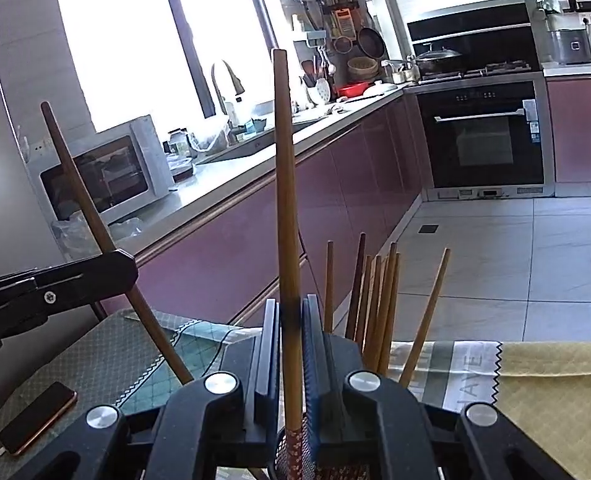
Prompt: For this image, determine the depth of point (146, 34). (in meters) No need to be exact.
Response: approximately 1.51 meters

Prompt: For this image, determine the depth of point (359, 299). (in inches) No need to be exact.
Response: approximately 10 inches

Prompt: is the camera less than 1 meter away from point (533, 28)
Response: no

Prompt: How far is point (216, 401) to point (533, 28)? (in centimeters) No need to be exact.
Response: approximately 276 centimeters

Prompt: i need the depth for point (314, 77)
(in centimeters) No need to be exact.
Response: approximately 223 centimeters

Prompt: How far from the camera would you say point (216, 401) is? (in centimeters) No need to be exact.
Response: approximately 7 centimeters

